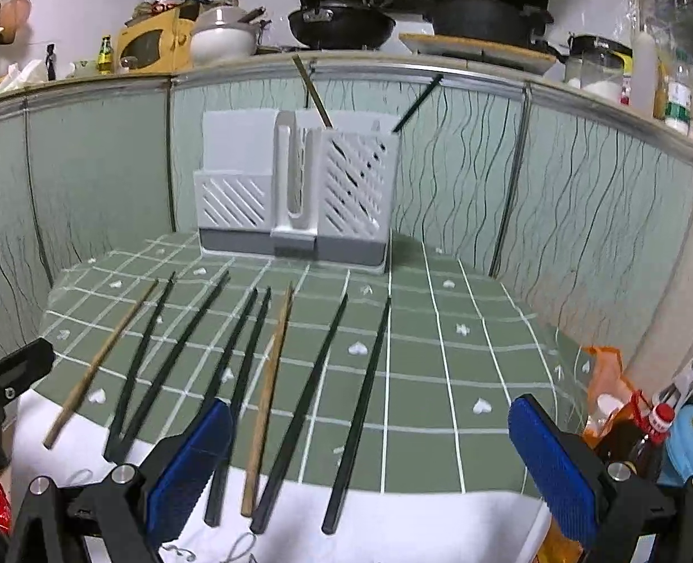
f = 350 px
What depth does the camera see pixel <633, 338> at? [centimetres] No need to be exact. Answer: Roughly 60 centimetres.
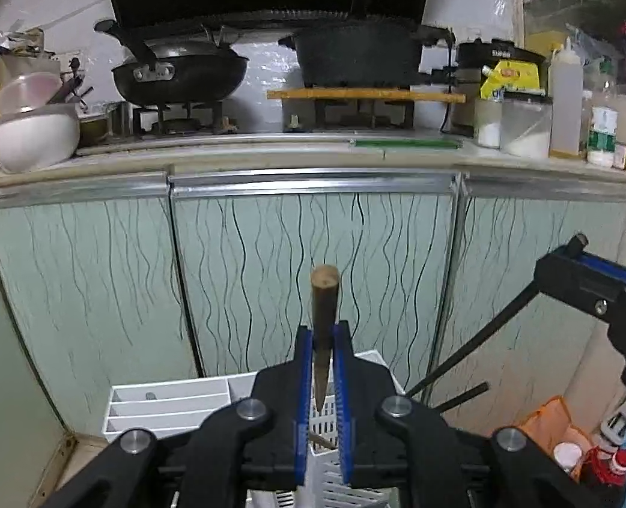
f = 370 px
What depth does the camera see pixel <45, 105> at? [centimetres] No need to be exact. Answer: Roughly 48 centimetres.
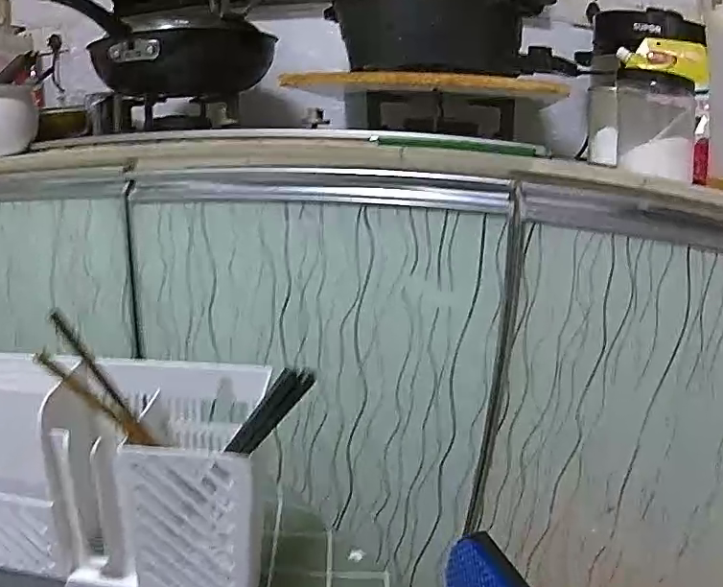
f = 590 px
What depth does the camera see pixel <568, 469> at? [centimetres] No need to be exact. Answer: Roughly 63 centimetres.
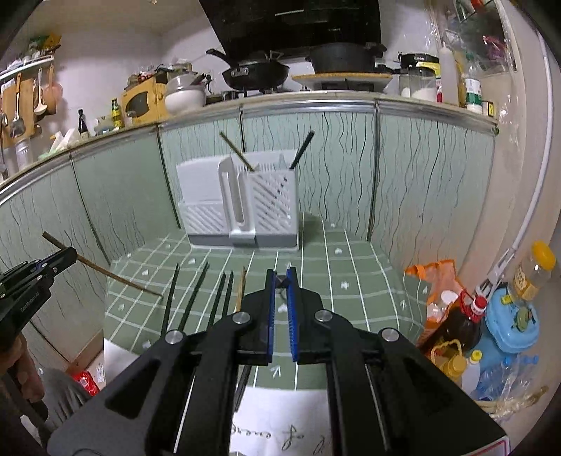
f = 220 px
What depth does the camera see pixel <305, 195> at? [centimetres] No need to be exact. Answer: Roughly 74 centimetres.
